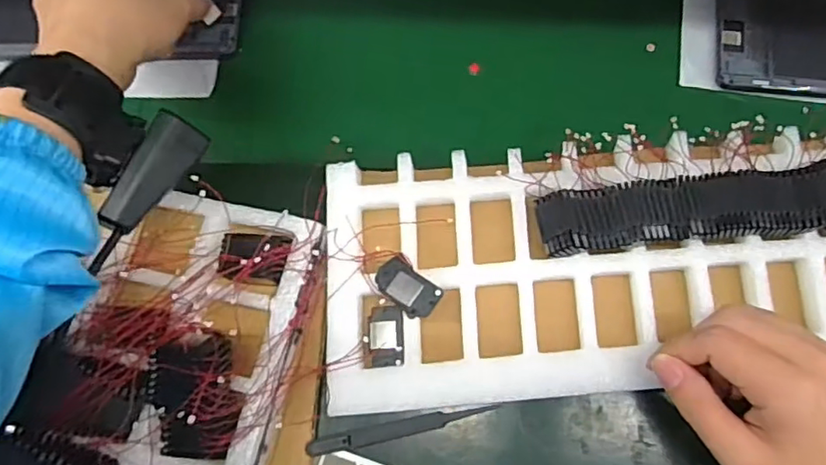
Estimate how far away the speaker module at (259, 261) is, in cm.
35.3
